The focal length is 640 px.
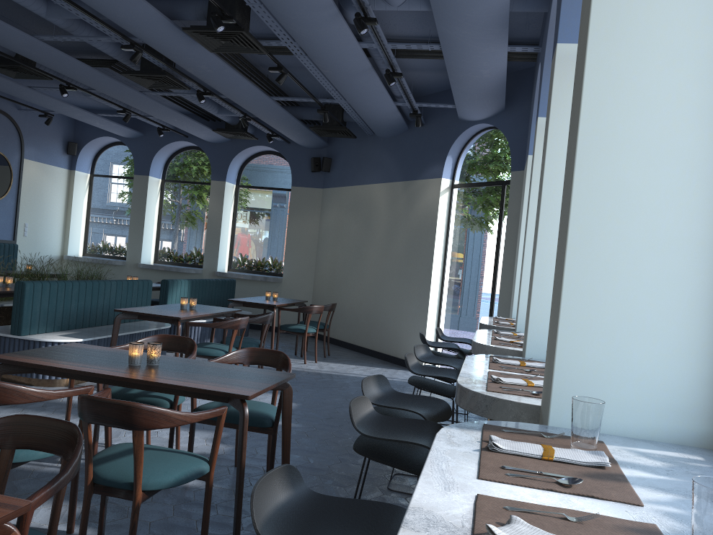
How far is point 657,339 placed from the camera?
1806 millimetres

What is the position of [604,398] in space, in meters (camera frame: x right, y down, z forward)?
(0.71, 0.38, 1.83)

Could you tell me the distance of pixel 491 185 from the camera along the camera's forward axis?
820 cm

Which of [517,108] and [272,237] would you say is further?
[272,237]

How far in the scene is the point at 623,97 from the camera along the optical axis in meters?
1.83

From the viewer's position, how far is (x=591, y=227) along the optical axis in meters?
1.85

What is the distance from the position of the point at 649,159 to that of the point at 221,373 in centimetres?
241

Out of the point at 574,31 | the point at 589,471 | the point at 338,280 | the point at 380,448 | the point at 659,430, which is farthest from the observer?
the point at 338,280

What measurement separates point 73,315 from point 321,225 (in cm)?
560

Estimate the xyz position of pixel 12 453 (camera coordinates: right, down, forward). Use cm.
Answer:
(-116, 63, 216)

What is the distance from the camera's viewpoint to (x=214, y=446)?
287 centimetres

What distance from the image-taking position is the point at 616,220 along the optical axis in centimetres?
183

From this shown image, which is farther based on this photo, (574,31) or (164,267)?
(164,267)

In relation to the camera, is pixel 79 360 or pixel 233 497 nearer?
pixel 79 360

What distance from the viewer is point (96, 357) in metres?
3.52

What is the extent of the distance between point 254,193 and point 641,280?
10999mm

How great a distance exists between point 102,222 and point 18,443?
38.4 feet

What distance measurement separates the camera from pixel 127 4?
5.44m

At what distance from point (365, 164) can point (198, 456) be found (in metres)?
7.98

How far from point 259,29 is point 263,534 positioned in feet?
21.7

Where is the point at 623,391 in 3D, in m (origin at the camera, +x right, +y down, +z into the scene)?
(0.76, 0.35, 1.82)

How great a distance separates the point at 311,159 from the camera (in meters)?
11.4

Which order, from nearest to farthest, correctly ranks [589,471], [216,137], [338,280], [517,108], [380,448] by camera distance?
1. [589,471]
2. [380,448]
3. [517,108]
4. [338,280]
5. [216,137]
